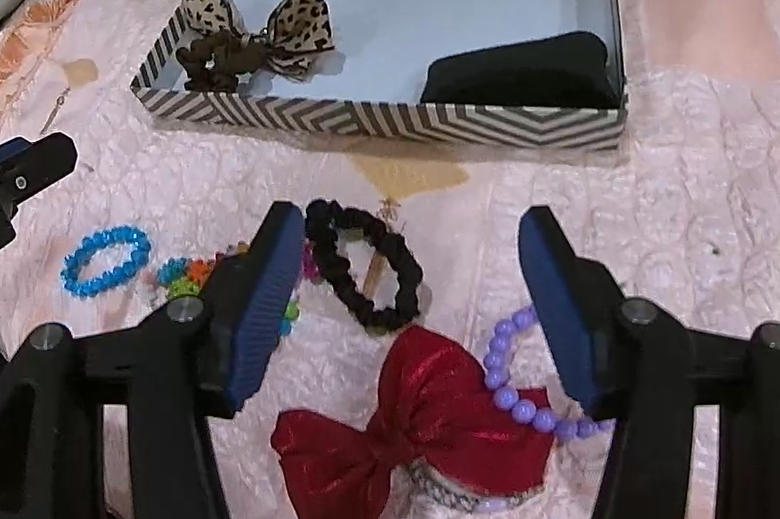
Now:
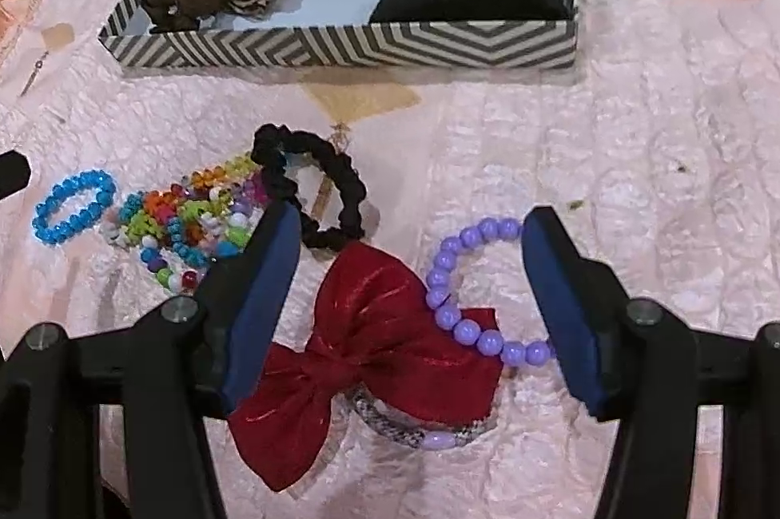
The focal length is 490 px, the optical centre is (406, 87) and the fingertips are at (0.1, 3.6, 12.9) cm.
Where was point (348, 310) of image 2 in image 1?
[409, 390]
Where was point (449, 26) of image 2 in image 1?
[503, 110]
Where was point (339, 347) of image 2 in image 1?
[400, 426]
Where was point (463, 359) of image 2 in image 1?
[515, 434]
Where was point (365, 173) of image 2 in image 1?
[420, 254]
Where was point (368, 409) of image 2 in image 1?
[425, 479]
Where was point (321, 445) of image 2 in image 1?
[380, 513]
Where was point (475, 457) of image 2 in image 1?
[525, 518]
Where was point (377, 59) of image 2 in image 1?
[426, 135]
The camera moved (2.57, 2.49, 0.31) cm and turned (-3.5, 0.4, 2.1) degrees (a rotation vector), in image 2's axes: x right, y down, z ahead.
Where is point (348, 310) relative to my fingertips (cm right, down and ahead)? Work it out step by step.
In image 1: (409, 390)
Lens distortion: too large to triangulate
Depth by eye ≈ 16.4 cm
Right of the camera ≈ -2.1 cm
Down from the camera ≈ 8.1 cm
Offset = (right, down, depth) − fingertips = (-2.1, 8.1, 16.4) − (0.1, 3.6, 12.9) = (-2.2, 4.5, 3.5) cm
Between the fingers? no
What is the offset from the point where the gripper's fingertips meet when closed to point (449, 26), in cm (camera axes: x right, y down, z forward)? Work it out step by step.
In image 1: (503, 110)
Lens distortion: small
With the camera's turn undone = (503, 110) rotated by (3.5, -0.4, -2.1) degrees = (500, 77)
Shift in x = 500 − 449 = 51 px
Pixels from centre = 500 − 406 = 94 px
Depth = (focal length × move right − pixels from centre × move ahead) ÷ shift = (490 × 2.57 − 94 × 0.31) ÷ 51 = (1259.3 − 29.14) ÷ 51 = 1230.16 ÷ 51 = 24.1 cm
Right of the camera = (x − centre x) × depth ÷ focal length = (449 − 406) × 24.1 ÷ 490 = 2.1 cm
Down from the camera = (y − centre y) × depth ÷ focal length = (26 − 87) × 24.1 ÷ 490 = -3.0 cm
Offset = (right, down, depth) − fingertips = (2.1, -3.0, 24.1) − (0.1, 3.6, 12.9) = (2.0, -6.6, 11.2) cm
Between the fingers? no
